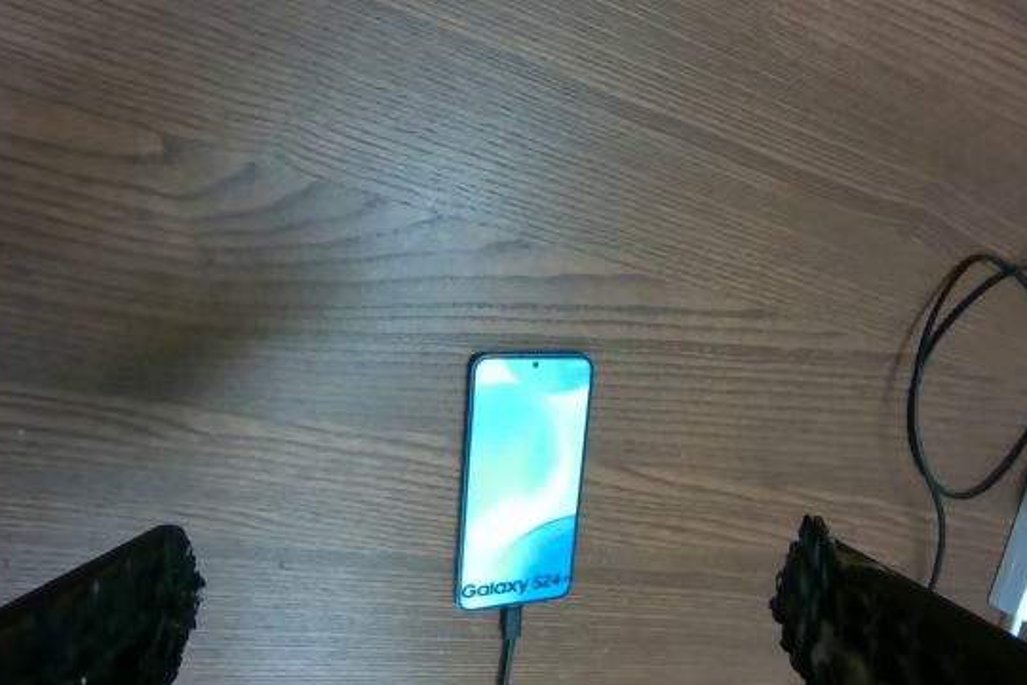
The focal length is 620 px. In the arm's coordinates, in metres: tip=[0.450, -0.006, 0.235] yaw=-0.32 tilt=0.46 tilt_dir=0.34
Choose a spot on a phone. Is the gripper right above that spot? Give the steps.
Phone: at (529, 389)
Spot straight below the gripper: (326, 327)
Gap right in the image ≈ 0.111 m
Gap up in the image ≈ -0.039 m
Image right, in the arm's axes = (cos(yaw), sin(yaw)) = (cos(-0.32), sin(-0.32)) = (0.949, -0.315)
Image up, in the arm's axes = (-sin(yaw), cos(yaw)) = (0.315, 0.949)
Move = gap right * image right + gap up * image up = 0.111 * (0.949, -0.315) + (-0.039) * (0.315, 0.949) = (0.093, -0.072) m
New position = tip + move = (0.450, -0.006) + (0.093, -0.072) = (0.543, -0.078) m
Distance to move = sqrt(0.093^2 + (-0.072)^2) = 0.118 m
Lined up (within 0.02 m)? 0.118 >= 0.02, so no
